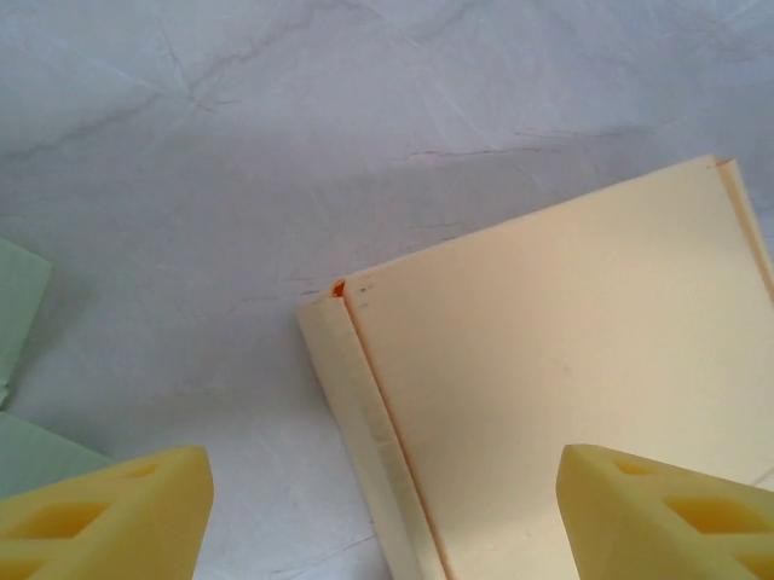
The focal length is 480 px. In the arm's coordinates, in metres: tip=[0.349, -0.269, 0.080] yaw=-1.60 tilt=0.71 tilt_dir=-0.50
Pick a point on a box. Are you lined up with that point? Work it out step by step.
Box: pixel (567, 387)
Where the gripper would land, going straight down: (314, 434)
Gap right in the image ≈ 0.059 m
Gap up in the image ≈ 0.015 m
Image right, in the arm's axes = (cos(yaw), sin(yaw)) = (cos(-1.60), sin(-1.60)) = (-0.029, -1.000)
Image up, in the arm's axes = (-sin(yaw), cos(yaw)) = (1.000, -0.029)
Move = gap right * image right + gap up * image up = 0.059 * (-0.029, -1.000) + 0.015 * (1.000, -0.029) = (0.013, -0.059) m
Goal = tip + move = (0.349, -0.269) + (0.013, -0.059) = (0.362, -0.328) m
Distance to move = sqrt(0.013^2 + (-0.059)^2) = 0.060 m
Lined up (within 0.02 m)? 0.060 >= 0.02, so no
